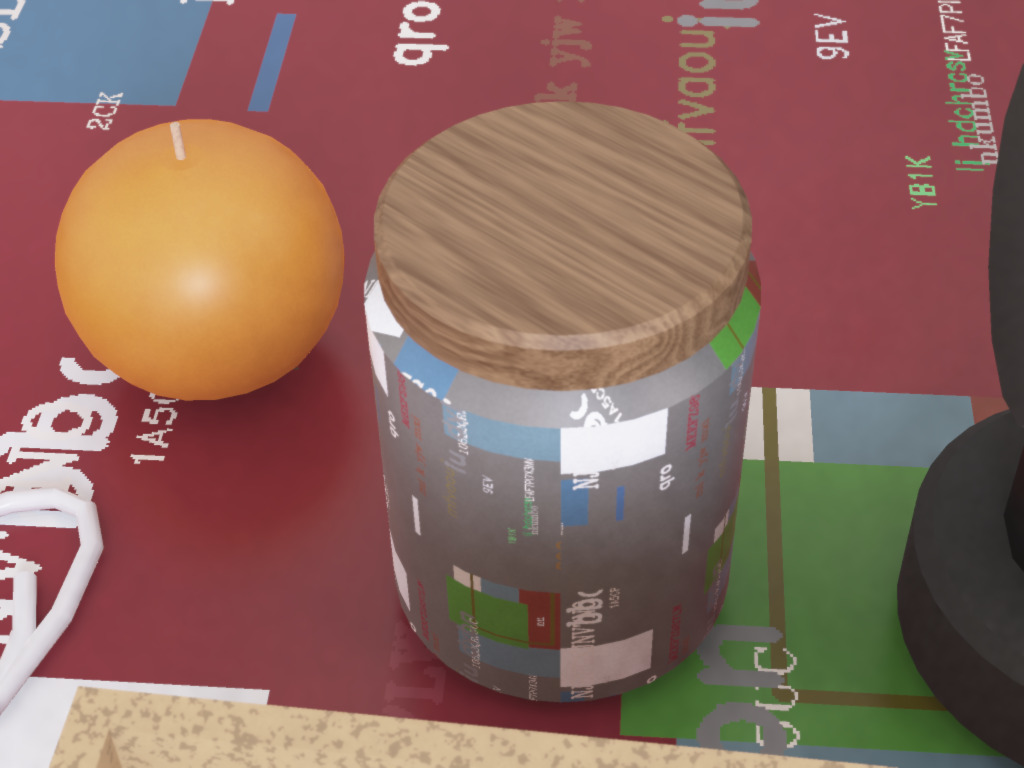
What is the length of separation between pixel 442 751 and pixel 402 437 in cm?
11.1

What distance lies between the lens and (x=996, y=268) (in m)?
0.360

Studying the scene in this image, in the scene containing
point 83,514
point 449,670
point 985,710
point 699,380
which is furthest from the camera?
point 83,514

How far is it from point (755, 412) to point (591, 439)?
14.6 centimetres

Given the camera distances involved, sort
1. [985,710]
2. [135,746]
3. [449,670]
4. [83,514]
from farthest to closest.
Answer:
[83,514] > [449,670] > [985,710] > [135,746]

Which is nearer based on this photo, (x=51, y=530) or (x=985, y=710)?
(x=985, y=710)

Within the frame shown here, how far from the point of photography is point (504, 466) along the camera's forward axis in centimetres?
34.3

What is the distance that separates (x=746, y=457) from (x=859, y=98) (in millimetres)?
167

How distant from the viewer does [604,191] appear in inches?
13.81

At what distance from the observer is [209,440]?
1.535ft

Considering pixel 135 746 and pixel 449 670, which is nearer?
pixel 135 746

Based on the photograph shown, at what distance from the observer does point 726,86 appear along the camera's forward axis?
0.576m

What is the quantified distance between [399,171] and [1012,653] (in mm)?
169

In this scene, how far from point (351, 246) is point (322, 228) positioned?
72mm

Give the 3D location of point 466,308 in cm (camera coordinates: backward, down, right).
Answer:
(-32.7, -1.4, -0.9)

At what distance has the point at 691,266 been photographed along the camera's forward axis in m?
0.334

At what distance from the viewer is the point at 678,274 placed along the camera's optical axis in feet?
1.092

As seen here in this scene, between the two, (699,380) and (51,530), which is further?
(51,530)

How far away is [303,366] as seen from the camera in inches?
19.18

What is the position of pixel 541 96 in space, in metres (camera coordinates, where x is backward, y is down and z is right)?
(-0.574, -0.096, 0.010)

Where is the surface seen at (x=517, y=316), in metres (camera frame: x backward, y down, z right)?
(-0.325, -0.013, 0.001)

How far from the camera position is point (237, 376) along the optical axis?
0.448 m
